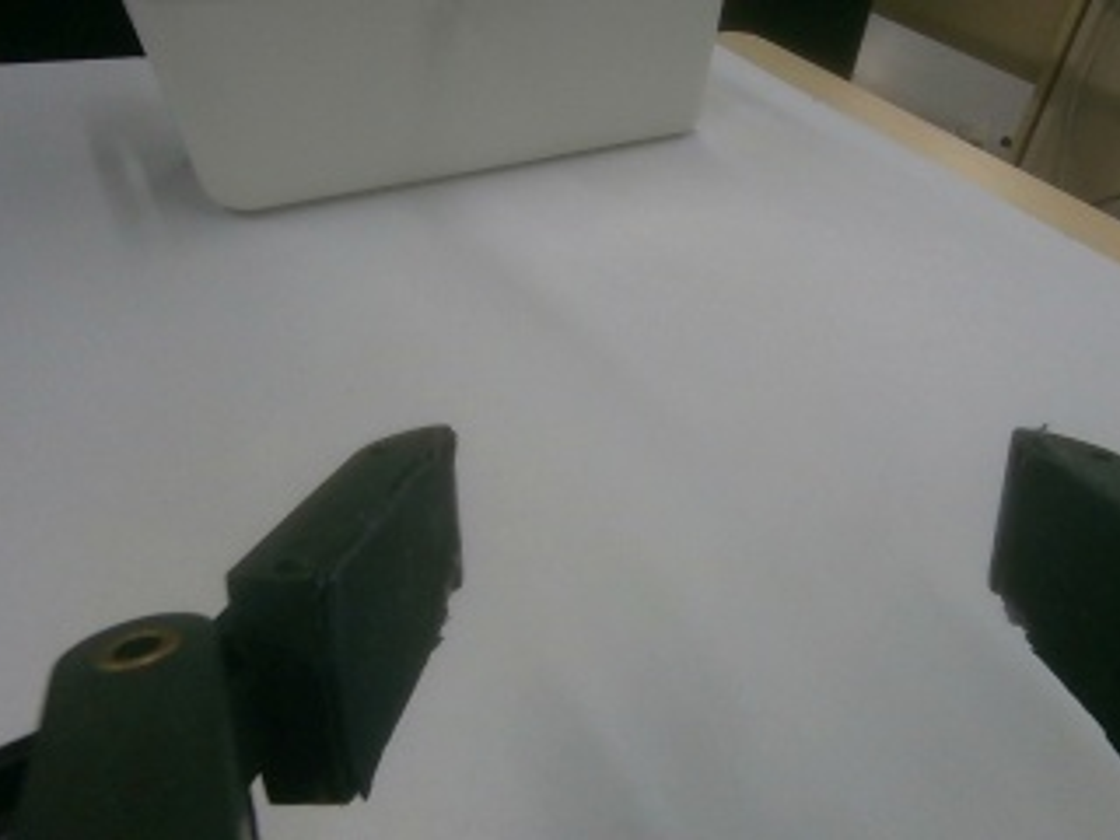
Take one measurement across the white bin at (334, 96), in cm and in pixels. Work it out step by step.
Physical size ≈ 25.2 cm
Edge pixels: (169, 105), (698, 105)
Apparent size = 698 − 169 = 529 px
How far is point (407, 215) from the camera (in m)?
0.346
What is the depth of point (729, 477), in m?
0.247
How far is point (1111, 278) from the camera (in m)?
0.364
